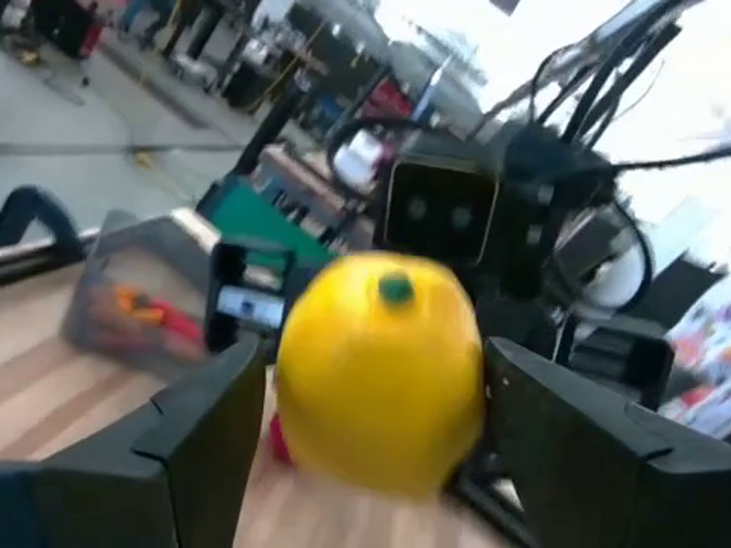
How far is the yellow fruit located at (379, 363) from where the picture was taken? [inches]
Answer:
Its depth is about 3.7 inches.
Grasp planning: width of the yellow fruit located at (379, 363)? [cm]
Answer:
4.2 centimetres wide.
